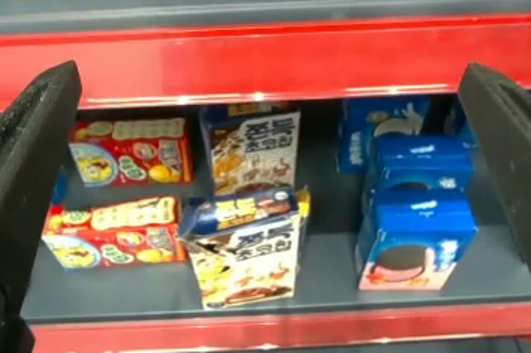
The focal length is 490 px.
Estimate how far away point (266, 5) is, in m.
0.245
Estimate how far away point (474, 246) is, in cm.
57.1
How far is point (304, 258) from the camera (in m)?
0.566
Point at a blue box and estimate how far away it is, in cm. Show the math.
Pixel: (419, 226)
Edges: (358, 240), (471, 240)
Span in pixels = 471 - 358 = 113 px
Real span ~ 10.8 cm
Distance from the camera = focal length * real span / span in pixels = 490 * 10.8 / 113 = 46.8 cm
